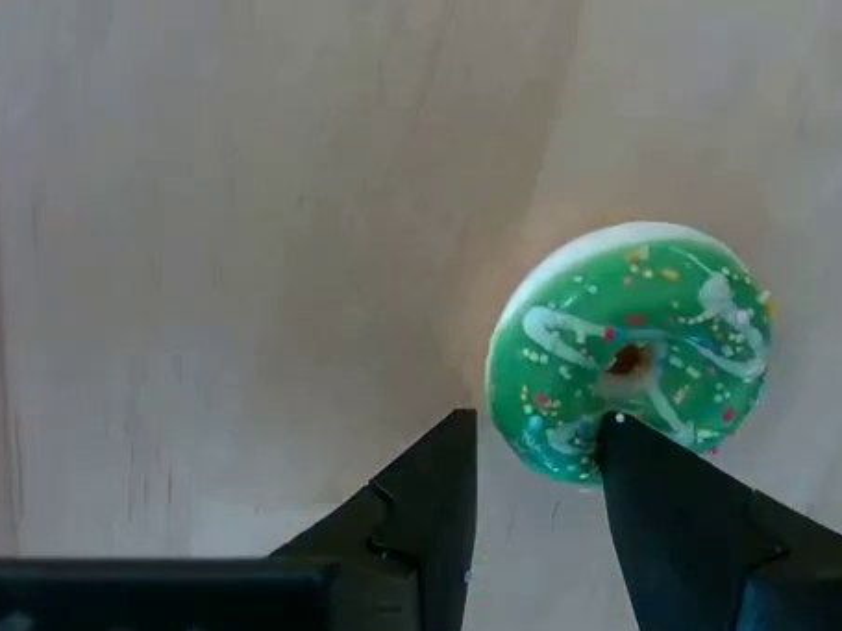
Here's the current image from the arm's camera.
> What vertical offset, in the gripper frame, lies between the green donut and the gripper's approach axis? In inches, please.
0.9 inches up
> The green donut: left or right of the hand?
right
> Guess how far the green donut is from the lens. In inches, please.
~3.9 inches
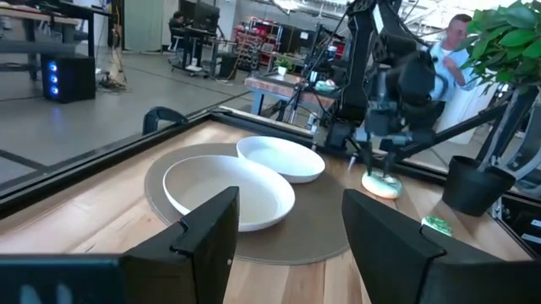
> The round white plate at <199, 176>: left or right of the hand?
left
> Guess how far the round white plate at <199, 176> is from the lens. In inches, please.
~18.0 inches
